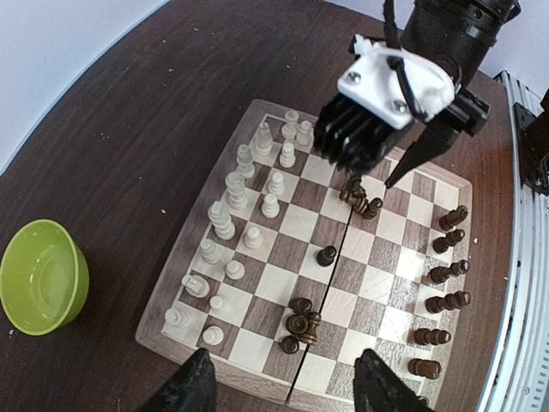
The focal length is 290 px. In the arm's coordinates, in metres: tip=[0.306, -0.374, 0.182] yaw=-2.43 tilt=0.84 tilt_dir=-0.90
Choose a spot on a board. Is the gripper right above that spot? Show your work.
Board: at (369, 296)
Where the gripper would land: (276, 347)
Error right in the image ≈ 0.084 m
Error up in the image ≈ 0.044 m
Image right, in the arm's axes = (cos(yaw), sin(yaw)) = (cos(-2.43), sin(-2.43)) = (-0.757, -0.653)
Image up, in the arm's axes = (-sin(yaw), cos(yaw)) = (0.653, -0.757)
Move = error right × image right + error up × image up = 0.084 × (-0.757, -0.653) + 0.044 × (0.653, -0.757) = (-0.035, -0.088) m
Target = tip + move = (0.306, -0.374) + (-0.035, -0.088) = (0.271, -0.462) m
Length of the move = √((-0.035)² + (-0.088)²) = 0.095 m
Lined up (within 0.02 m)? 0.095 ≥ 0.02, so no
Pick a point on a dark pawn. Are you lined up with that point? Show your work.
Dark pawn: at (452, 238)
Where the gripper would land: (276, 347)
Error right in the image ≈ 0.164 m
Error up in the image ≈ 0.089 m
Image right, in the arm's axes = (cos(yaw), sin(yaw)) = (cos(-2.43), sin(-2.43)) = (-0.757, -0.653)
Image up, in the arm's axes = (-sin(yaw), cos(yaw)) = (0.653, -0.757)
Move = error right × image right + error up × image up = 0.164 × (-0.757, -0.653) + 0.089 × (0.653, -0.757) = (-0.066, -0.174) m
Target = tip + move = (0.306, -0.374) + (-0.066, -0.174) = (0.240, -0.548) m
Length of the move = √((-0.066)² + (-0.174)²) = 0.186 m
Lined up (within 0.02 m)? 0.186 ≥ 0.02, so no
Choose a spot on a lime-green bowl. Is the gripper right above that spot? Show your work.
Lime-green bowl: at (45, 278)
Where the gripper would land: (276, 347)
Error right in the image ≈ -0.253 m
Error up in the image ≈ 0.040 m
Image right, in the arm's axes = (cos(yaw), sin(yaw)) = (cos(-2.43), sin(-2.43)) = (-0.757, -0.653)
Image up, in the arm's axes = (-sin(yaw), cos(yaw)) = (0.653, -0.757)
Move = error right × image right + error up × image up = -0.253 × (-0.757, -0.653) + 0.040 × (0.653, -0.757) = (0.218, 0.135) m
Target = tip + move = (0.306, -0.374) + (0.218, 0.135) = (0.524, -0.239) m
Length of the move = √(0.218² + 0.135²) = 0.256 m
Lined up (within 0.02 m)? 0.256 ≥ 0.02, so no
